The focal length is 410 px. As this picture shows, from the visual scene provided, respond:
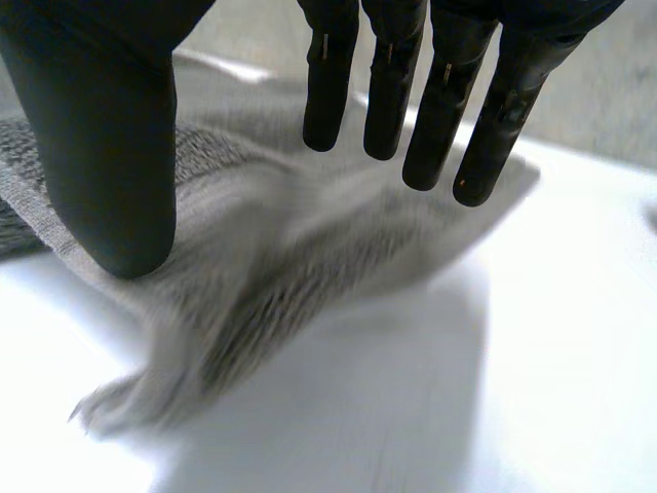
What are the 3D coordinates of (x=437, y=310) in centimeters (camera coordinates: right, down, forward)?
(4.9, 2.9, 17.6)

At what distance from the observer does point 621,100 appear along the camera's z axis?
0.508 m

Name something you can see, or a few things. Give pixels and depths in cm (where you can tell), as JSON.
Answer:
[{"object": "table", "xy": [513, 359], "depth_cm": 15.7}, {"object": "towel", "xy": [309, 258]}]

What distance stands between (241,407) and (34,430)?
5.2 cm

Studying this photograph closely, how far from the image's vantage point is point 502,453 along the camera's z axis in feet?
0.395

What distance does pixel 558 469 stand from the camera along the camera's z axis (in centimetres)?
11.9

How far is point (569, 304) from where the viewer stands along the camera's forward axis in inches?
7.81

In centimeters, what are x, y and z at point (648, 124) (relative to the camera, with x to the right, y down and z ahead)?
(41.0, -15.0, 50.9)

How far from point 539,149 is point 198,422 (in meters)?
0.529

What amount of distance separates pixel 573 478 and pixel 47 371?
0.157 metres

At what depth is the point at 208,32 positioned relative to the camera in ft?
2.217

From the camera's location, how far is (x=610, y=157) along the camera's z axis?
0.539m

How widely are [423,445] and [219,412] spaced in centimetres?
6.1

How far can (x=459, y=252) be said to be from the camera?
223 millimetres

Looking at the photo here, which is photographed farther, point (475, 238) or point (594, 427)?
point (475, 238)

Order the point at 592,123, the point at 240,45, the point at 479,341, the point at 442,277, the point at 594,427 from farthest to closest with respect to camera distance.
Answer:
the point at 240,45 → the point at 592,123 → the point at 442,277 → the point at 479,341 → the point at 594,427

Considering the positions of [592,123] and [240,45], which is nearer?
[592,123]

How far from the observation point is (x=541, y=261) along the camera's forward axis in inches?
9.14
